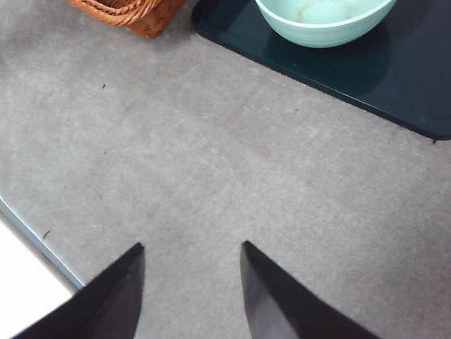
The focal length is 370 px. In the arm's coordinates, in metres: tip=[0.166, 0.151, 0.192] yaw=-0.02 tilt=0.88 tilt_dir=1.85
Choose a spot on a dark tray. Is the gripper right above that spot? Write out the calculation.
Dark tray: pixel (393, 73)
Where the gripper would land: (269, 308)
Error right in the picture ~ 0.115 m
Error up in the picture ~ 0.174 m
Picture right, in the arm's axes = (cos(yaw), sin(yaw)) = (cos(-0.02), sin(-0.02)) = (1.000, -0.020)
Picture up, in the arm's axes = (-sin(yaw), cos(yaw)) = (0.020, 1.000)
Move = error right * picture right + error up * picture up = 0.115 * (1.000, -0.020) + 0.174 * (0.020, 1.000) = (0.118, 0.172) m
New position = tip + move = (0.166, 0.151) + (0.118, 0.172) = (0.284, 0.323) m
Length of the move = sqrt(0.118**2 + 0.172**2) = 0.209 m
Lined up (within 0.02 m)? 0.209 >= 0.02, so no
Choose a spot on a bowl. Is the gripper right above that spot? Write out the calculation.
Bowl: pixel (318, 6)
Where the gripper would land: (269, 308)
Error right in the picture ~ 0.069 m
Error up in the picture ~ 0.256 m
Picture right, in the arm's axes = (cos(yaw), sin(yaw)) = (cos(-0.02), sin(-0.02)) = (1.000, -0.020)
Picture up, in the arm's axes = (-sin(yaw), cos(yaw)) = (0.020, 1.000)
Move = error right * picture right + error up * picture up = 0.069 * (1.000, -0.020) + 0.256 * (0.020, 1.000) = (0.074, 0.255) m
New position = tip + move = (0.166, 0.151) + (0.074, 0.255) = (0.240, 0.406) m
Length of the move = sqrt(0.074**2 + 0.255**2) = 0.266 m
Lined up (within 0.02 m)? 0.266 >= 0.02, so no
